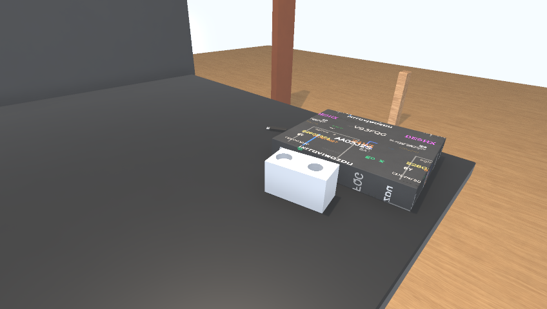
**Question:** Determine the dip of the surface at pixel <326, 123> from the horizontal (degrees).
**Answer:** 0

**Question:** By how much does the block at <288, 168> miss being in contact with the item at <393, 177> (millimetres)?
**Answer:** 29

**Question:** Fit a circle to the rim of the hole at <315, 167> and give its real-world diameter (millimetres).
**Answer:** 20

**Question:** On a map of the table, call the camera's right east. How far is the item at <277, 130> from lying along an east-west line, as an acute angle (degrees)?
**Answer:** 15

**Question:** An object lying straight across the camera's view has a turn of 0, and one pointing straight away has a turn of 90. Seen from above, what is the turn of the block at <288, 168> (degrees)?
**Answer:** 31

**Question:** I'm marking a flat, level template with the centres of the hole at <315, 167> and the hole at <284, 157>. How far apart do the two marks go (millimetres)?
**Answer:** 47

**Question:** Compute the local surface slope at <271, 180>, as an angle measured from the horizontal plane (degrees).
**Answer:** 90

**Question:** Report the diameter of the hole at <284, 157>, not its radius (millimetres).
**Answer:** 23

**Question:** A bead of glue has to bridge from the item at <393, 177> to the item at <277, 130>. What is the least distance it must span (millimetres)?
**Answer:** 41

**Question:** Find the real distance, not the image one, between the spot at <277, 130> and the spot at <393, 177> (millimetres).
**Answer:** 270

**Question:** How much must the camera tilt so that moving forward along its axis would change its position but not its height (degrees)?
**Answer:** 28

